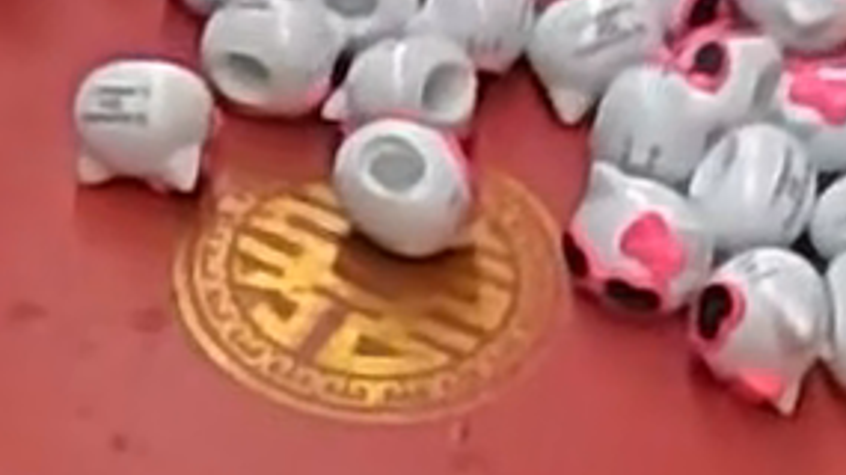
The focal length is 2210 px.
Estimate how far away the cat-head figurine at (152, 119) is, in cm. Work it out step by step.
Opposite edges: (72, 121), (214, 121)
Real size ~ 2.6 cm
Size in pixels = 214 - 72 = 142 px
Depth = focal length * real size / size in pixels = 2210 * 2.6 / 142 = 40.5 cm
